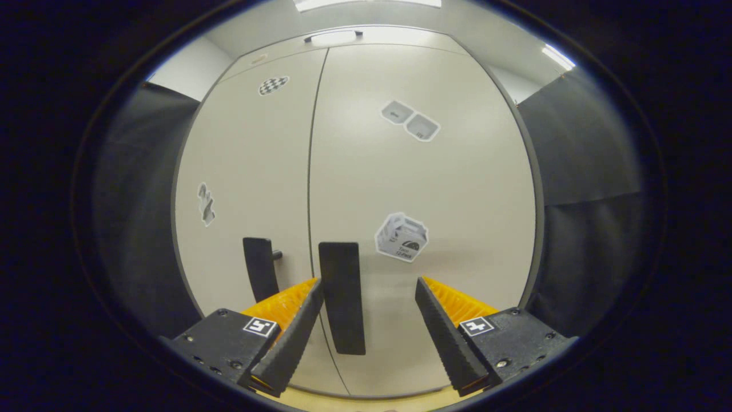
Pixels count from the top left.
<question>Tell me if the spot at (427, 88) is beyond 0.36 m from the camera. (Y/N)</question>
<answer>N</answer>
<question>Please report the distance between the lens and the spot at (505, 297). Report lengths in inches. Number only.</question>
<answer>6.0</answer>
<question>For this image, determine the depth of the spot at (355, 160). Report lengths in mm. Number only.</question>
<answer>164</answer>
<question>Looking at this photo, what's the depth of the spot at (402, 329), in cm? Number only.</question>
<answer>15.6</answer>
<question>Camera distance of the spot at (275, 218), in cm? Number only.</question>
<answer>16.7</answer>
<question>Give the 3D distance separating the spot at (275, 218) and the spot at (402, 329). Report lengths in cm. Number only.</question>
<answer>19.0</answer>
